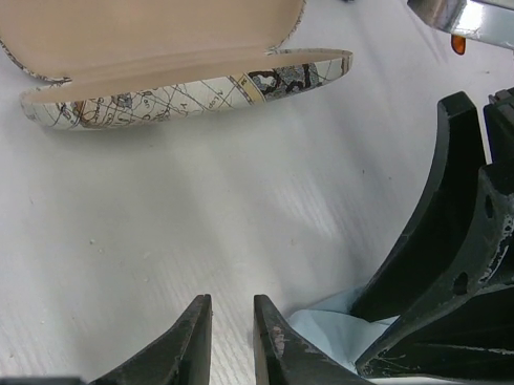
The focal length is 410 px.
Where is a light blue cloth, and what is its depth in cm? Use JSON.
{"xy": [341, 336], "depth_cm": 22.4}
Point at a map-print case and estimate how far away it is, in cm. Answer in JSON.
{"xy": [120, 62], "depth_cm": 20.2}
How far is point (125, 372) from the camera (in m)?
0.080
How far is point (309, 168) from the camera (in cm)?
24.0
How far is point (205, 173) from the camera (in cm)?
21.6
